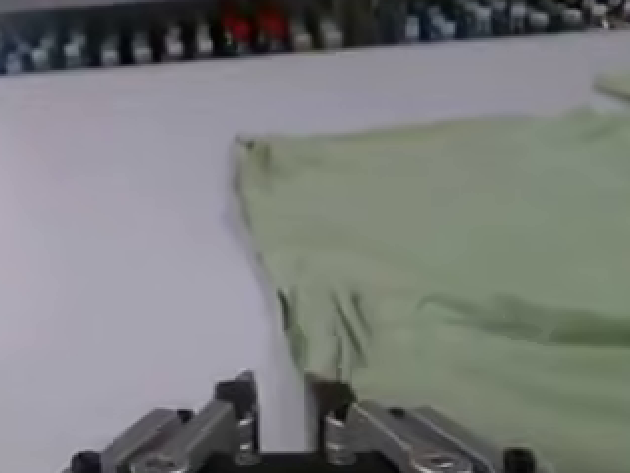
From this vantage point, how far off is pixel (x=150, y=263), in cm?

37.2 cm from the camera.

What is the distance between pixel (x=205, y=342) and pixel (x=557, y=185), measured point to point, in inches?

Around 10.3 in.

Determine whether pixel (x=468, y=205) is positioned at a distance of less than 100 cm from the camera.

yes

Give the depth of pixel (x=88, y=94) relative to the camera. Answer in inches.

23.3 in, roughly.

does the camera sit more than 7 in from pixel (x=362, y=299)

yes

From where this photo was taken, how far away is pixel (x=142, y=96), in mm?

Looks like 587 mm.

